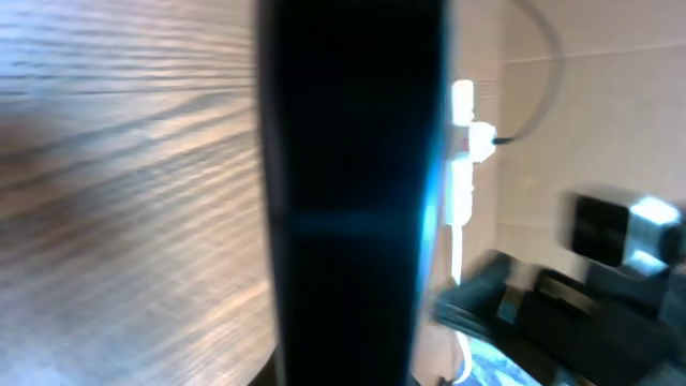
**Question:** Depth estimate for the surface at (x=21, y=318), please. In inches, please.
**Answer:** Roughly 5.1 in

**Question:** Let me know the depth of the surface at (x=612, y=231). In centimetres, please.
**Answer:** Roughly 20.1 cm

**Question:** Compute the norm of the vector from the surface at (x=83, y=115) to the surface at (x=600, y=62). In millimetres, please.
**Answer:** Roughly 844 mm

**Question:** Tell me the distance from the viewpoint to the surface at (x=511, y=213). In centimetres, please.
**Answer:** Roughly 83.1 cm

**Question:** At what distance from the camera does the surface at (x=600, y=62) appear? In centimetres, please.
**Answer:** Roughly 67.7 cm

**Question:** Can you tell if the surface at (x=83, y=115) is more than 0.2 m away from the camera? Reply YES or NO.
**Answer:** NO

